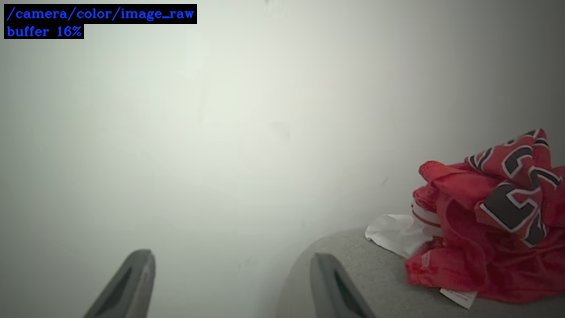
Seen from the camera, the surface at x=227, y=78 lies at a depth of 55.7 cm.
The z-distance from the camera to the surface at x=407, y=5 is 56.2 cm.
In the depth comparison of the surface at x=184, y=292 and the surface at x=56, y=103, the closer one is the surface at x=56, y=103.
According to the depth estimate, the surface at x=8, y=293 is 59.9 cm from the camera.
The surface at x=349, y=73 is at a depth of 57.5 cm.
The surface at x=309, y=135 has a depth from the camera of 59.2 cm.
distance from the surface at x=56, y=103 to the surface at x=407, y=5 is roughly 47.8 cm
